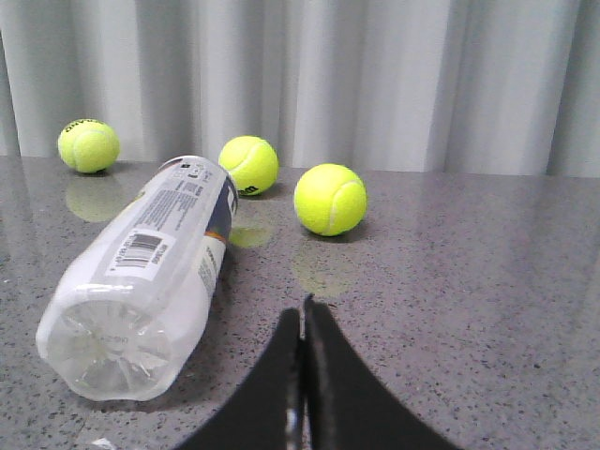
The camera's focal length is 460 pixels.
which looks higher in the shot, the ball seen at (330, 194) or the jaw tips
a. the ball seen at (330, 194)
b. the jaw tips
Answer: a
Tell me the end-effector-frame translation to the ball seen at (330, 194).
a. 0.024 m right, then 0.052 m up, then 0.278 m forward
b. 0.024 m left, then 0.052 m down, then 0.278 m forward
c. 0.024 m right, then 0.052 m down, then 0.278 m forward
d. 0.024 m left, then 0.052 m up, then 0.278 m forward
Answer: c
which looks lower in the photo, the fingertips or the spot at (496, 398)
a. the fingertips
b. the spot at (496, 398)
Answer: b
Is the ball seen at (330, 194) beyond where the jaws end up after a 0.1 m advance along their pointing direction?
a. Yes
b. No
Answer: a
